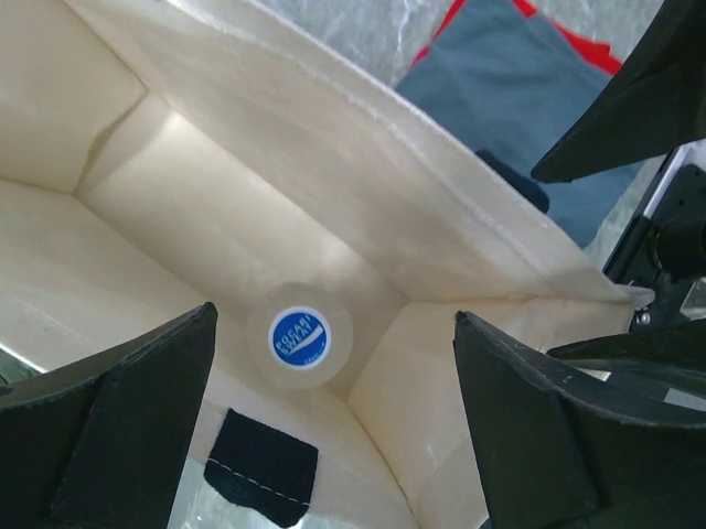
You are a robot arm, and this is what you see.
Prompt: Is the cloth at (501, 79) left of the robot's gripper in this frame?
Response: No.

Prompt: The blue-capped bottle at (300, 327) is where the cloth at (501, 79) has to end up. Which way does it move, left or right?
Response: Left.

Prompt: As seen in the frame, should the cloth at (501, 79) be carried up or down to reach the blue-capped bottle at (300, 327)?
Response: Down.

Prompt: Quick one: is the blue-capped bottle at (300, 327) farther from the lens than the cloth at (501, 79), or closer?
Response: Closer.

